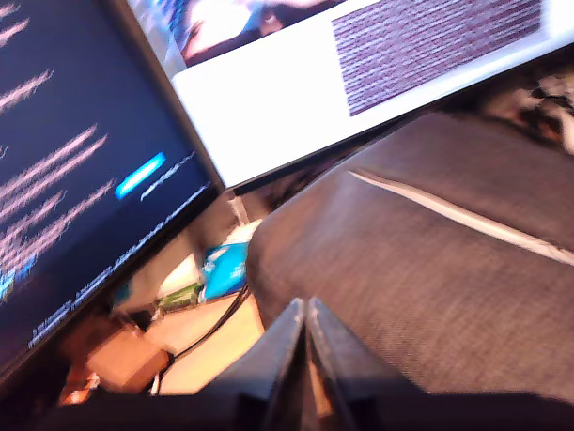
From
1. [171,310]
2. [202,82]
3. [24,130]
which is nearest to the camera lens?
[24,130]

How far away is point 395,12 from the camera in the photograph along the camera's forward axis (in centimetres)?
45.5

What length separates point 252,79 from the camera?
440 mm

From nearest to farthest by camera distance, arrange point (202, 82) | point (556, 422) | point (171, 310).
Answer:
1. point (556, 422)
2. point (202, 82)
3. point (171, 310)

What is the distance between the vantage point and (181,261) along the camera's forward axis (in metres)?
0.548

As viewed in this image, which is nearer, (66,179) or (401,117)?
(66,179)

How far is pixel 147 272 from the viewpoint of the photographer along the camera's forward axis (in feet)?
1.710

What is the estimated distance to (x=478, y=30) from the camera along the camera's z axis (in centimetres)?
50.3

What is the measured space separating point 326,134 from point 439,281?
0.925 ft

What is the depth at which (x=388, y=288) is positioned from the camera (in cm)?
28.0

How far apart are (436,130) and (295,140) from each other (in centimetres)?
16.2

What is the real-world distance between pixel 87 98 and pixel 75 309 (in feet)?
0.625

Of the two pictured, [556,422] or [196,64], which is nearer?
[556,422]

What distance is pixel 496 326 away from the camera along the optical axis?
9.14 inches

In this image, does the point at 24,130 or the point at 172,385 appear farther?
the point at 172,385

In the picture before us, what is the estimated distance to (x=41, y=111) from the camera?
13.12 inches

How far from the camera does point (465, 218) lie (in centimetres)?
29.6

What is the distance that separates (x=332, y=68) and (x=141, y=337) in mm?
378

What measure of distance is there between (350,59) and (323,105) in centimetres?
5.6

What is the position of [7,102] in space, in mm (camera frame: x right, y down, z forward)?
(-204, -82, 315)

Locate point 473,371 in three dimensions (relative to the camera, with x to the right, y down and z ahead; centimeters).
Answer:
(10.0, 8.4, 22.7)

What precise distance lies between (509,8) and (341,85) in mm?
224

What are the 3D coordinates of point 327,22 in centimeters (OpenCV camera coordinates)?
(4.1, -19.7, 43.6)
